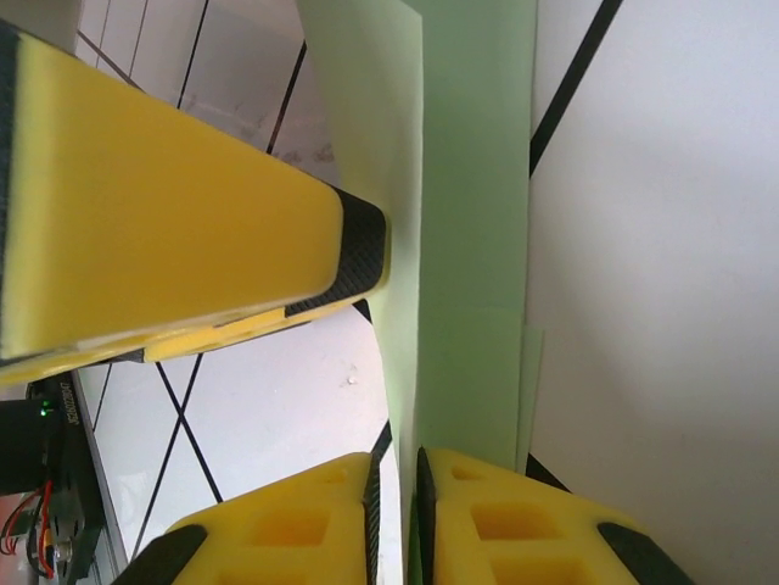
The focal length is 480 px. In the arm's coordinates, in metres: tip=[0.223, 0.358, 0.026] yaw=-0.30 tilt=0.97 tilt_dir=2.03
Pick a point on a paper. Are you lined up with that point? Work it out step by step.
Paper: pixel (469, 244)
Spot straight below the gripper: (405, 474)
Offset right in the image ~ 0.012 m
Offset up in the image ~ 0.046 m
Image right, in the arm's axes = (cos(yaw), sin(yaw)) = (cos(-0.30), sin(-0.30)) = (0.955, -0.296)
Image up, in the arm's axes = (-sin(yaw), cos(yaw)) = (0.296, 0.955)
Move = offset right * image right + offset up * image up = 0.012 * (0.955, -0.296) + 0.046 * (0.296, 0.955) = (0.025, 0.040) m
New position = tip + move = (0.223, 0.358) + (0.025, 0.040) = (0.248, 0.398) m
Length of the move = sqrt(0.025**2 + 0.040**2) = 0.047 m
Lined up (within 0.02 m)? 0.047 >= 0.02, so no
